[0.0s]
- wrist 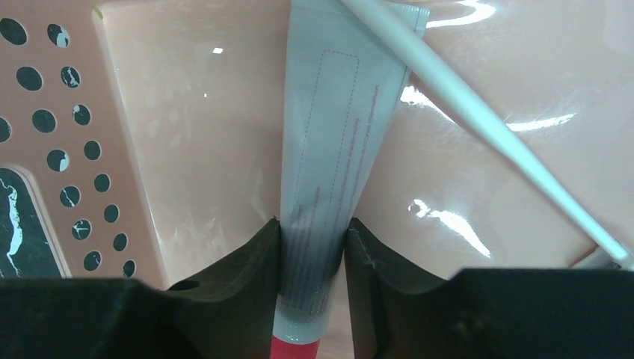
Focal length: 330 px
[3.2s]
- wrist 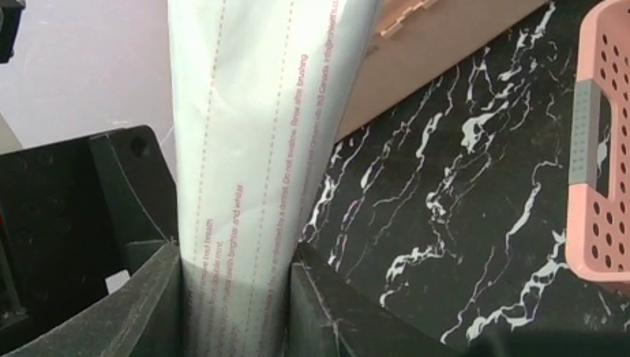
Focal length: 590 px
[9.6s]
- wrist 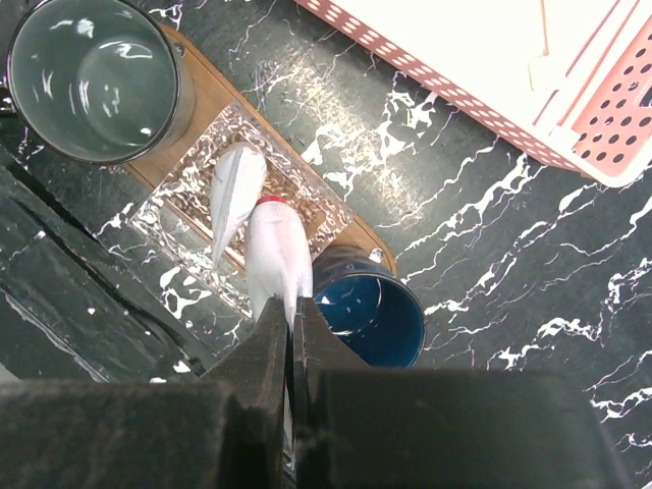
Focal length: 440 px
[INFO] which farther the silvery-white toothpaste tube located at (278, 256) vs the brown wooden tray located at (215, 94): brown wooden tray
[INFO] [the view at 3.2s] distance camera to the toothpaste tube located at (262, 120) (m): 0.106
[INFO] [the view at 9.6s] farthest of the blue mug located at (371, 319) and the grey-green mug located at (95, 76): blue mug
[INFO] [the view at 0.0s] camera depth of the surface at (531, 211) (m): 0.136
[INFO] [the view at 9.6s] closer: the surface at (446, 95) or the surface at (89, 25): surface at (89, 25)
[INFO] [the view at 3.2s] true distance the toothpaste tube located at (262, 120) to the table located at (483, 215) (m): 0.457
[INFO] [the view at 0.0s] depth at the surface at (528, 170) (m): 0.129
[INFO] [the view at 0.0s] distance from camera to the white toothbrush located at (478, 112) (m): 0.123
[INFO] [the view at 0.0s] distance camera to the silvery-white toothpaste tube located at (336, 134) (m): 0.116
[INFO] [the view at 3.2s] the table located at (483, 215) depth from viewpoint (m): 0.535
